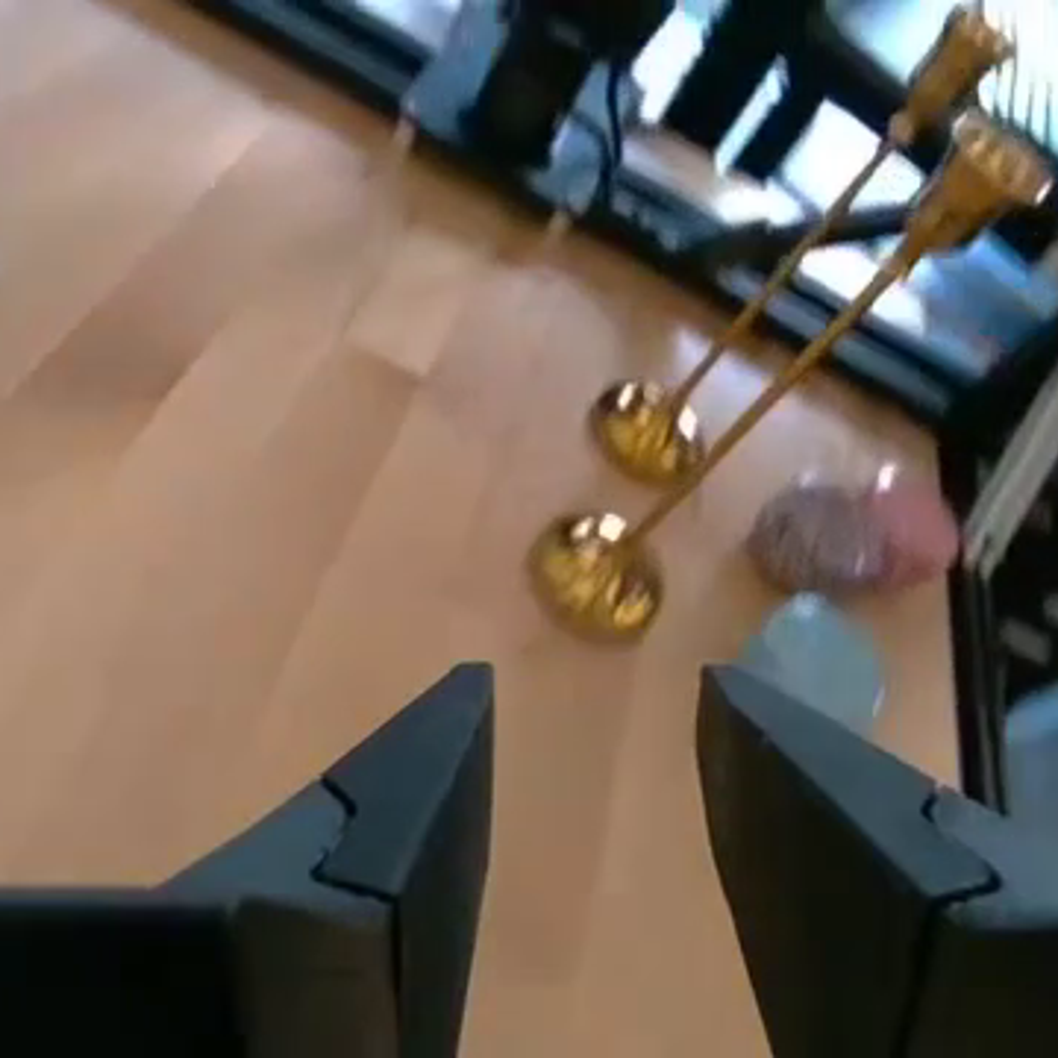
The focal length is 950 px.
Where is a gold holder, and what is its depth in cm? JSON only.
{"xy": [598, 583], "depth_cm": 43.6}
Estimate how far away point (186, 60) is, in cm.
53.2
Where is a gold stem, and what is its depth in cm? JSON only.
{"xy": [903, 260], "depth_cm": 30.3}
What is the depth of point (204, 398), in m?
0.411
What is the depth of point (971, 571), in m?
0.579
